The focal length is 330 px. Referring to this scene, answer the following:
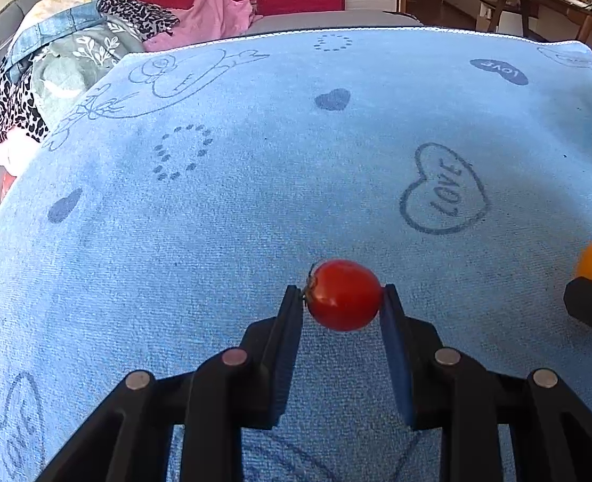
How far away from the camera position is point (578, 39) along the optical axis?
0.965m

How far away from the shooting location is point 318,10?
2399 mm

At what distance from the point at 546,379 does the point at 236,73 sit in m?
0.342

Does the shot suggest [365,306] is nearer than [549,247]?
Yes

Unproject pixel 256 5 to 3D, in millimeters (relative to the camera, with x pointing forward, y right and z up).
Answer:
(2376, -428, 2070)

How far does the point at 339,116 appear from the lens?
0.790 feet

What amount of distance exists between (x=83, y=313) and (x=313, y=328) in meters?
0.129

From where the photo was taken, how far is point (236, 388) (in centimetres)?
7.6

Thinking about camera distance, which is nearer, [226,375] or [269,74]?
[226,375]

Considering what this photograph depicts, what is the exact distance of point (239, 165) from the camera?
0.704ft

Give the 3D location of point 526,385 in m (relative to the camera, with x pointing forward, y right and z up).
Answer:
(0.062, 0.056, -0.039)

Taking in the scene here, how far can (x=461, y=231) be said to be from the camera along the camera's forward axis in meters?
0.166

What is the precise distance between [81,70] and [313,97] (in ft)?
2.667

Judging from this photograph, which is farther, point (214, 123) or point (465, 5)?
point (465, 5)

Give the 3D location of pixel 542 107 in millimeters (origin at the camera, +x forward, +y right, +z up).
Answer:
(232, 237, 127)

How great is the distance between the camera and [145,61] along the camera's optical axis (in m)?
0.387

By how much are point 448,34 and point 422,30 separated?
0.132 feet

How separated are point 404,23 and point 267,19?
895 mm

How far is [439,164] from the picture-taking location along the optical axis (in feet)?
0.655

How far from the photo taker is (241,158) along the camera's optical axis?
0.718 ft

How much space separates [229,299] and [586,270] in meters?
0.169

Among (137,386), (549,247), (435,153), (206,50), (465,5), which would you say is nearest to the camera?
(137,386)

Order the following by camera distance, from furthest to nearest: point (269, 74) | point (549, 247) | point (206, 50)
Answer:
1. point (206, 50)
2. point (269, 74)
3. point (549, 247)
